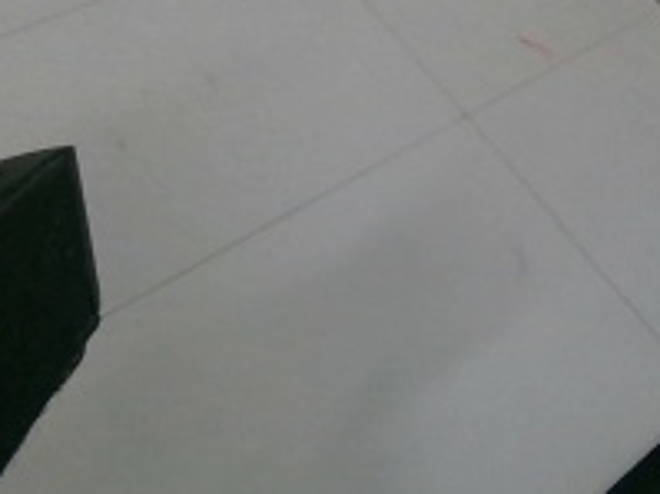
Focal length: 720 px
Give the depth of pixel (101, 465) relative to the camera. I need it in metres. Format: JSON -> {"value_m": 0.168}
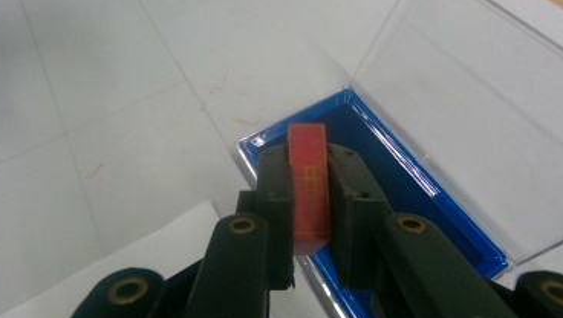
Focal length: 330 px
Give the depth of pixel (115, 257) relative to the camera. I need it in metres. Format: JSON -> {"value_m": 0.185}
